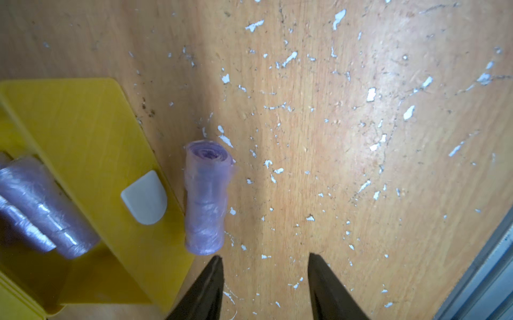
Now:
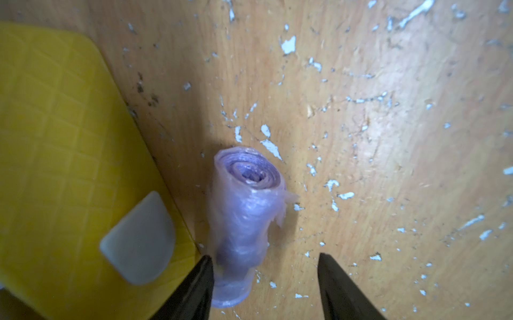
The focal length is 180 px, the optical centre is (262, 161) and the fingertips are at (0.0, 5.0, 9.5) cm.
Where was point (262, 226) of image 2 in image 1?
[219, 189]
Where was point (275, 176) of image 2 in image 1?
[225, 156]
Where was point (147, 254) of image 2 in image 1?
[147, 206]
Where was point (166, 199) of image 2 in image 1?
[160, 176]
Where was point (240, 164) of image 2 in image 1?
[203, 149]
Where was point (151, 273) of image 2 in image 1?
[152, 219]
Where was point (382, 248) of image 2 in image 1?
[312, 210]
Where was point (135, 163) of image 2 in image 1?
[140, 152]
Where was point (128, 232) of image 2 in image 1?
[137, 192]
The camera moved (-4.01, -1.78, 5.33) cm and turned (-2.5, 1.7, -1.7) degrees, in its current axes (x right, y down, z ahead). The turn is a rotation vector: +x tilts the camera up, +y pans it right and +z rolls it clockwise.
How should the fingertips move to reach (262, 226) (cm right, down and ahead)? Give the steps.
In image 1: (219, 189)
Lens distortion: small
Without the rotation = (219, 189) rotated by (2.5, -1.7, 1.7) degrees = (213, 180)
Parallax in x = 213 - 262 = -49 px
Pixels from centre = 213 - 262 = -49 px
Depth = (focal length · move right - pixels from centre · move ahead) / parallax = (180 · (-4.01) - (-49) · 5.33) / (-49) = (-721.8 - (-261.17)) / (-49) = -460.63 / (-49) = 9.4 cm
Right of the camera ≈ 0.0 cm
Down from the camera ≈ 3.2 cm
From the fingertips = (right, down, depth) - fingertips = (0.0, 3.2, 9.4) - (0.0, 5.0, 9.5) = (0.0, -1.8, -0.1) cm
Between the fingers? maybe
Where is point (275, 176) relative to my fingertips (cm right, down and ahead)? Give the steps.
In image 1: (225, 156)
Lens distortion: small
Without the rotation = (225, 156) rotated by (2.5, -1.7, 1.7) degrees = (220, 147)
Parallax in x = 220 - 275 = -55 px
Pixels from centre = 220 - 262 = -42 px
Depth = (focal length · move right - pixels from centre · move ahead) / parallax = (180 · (-4.01) - (-42) · 5.33) / (-55) = (-721.8 - (-223.86)) / (-55) = -497.94 / (-55) = 9.1 cm
Right of the camera = (x - centre x) · depth / focal length = (275 - 262) · 9.1 / 180 = 0.7 cm
Down from the camera = (y - centre y) · depth / focal length = (176 - 161) · 9.1 / 180 = 0.8 cm
From the fingertips = (right, down, depth) - fingertips = (0.7, 0.8, 9.1) - (0.0, 5.0, 9.5) = (0.7, -4.2, -0.4) cm
Between the fingers? no
